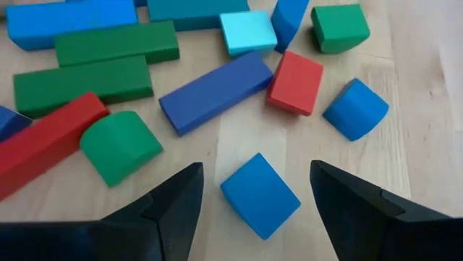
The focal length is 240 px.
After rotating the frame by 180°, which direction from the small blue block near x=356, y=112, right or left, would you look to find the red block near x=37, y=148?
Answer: right
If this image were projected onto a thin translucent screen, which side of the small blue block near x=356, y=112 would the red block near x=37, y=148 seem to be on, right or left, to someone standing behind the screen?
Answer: right
